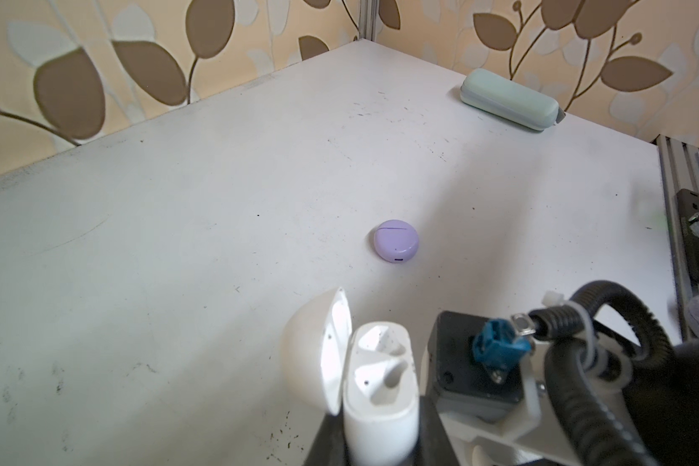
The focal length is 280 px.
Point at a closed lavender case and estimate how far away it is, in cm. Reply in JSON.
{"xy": [396, 240], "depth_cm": 29.6}
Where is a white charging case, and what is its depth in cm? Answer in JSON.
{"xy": [381, 394], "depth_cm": 7.6}
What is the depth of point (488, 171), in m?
0.43
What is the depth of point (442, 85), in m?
0.61
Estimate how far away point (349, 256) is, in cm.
30.2
